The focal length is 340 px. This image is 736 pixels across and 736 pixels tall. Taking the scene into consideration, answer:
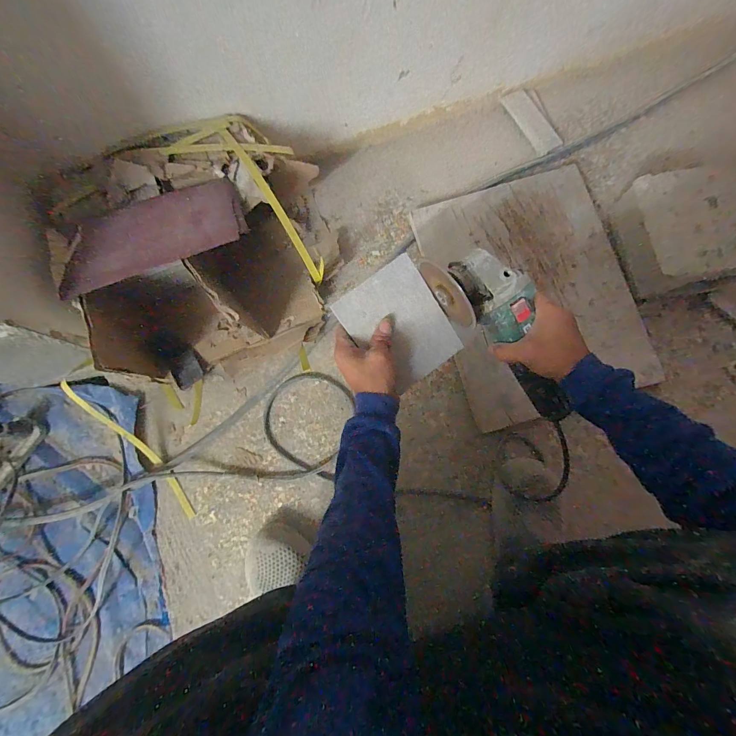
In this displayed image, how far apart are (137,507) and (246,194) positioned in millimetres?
539

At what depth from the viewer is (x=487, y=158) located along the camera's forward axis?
0.689 meters

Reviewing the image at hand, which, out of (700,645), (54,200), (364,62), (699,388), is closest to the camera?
(700,645)

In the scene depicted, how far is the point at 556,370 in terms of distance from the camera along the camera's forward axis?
389 mm

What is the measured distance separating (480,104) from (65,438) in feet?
3.402

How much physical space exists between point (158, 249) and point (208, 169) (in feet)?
0.479

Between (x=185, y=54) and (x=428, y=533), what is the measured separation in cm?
78.8

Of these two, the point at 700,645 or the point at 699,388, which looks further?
the point at 699,388

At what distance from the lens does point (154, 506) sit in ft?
1.870

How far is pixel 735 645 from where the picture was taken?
29.3 centimetres

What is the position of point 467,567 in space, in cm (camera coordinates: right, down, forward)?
(14.4, 28.8, 50.3)

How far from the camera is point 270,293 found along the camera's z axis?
23.45 inches

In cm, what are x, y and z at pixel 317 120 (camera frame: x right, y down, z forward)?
(-8.7, -43.2, 58.7)

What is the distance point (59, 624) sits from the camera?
575 millimetres

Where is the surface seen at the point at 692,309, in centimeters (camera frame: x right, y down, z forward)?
(57.4, -10.3, 61.1)

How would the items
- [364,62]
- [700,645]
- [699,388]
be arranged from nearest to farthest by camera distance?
[700,645] < [364,62] < [699,388]

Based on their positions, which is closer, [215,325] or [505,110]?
[215,325]

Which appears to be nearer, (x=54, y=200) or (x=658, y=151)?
(x=54, y=200)

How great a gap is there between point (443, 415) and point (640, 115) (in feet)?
2.438

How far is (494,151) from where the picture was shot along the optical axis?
68.9 cm

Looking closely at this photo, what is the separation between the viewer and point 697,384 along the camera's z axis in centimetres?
59.4

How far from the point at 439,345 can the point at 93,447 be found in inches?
25.68

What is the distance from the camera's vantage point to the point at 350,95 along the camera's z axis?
0.570 metres
